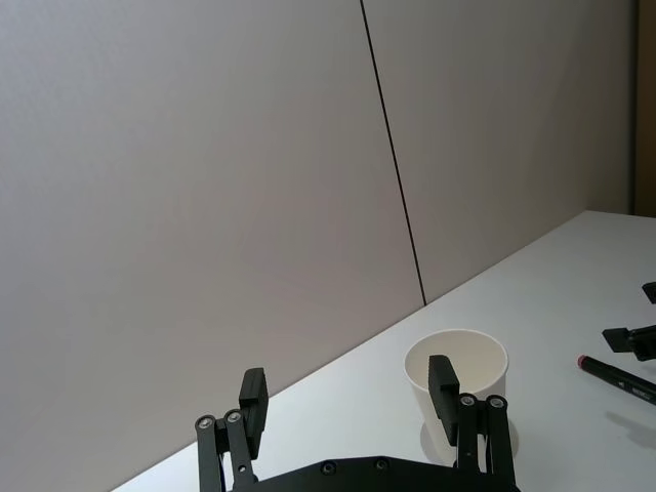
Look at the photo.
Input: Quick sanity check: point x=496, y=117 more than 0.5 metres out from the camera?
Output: Yes
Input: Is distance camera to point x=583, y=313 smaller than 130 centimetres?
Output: Yes
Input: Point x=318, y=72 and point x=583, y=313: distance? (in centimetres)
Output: About 48.7 centimetres, straight-line.
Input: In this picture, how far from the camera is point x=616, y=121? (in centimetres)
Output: 88.0 centimetres, roughly.
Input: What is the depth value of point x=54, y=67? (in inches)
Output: About 14.7 inches from the camera.
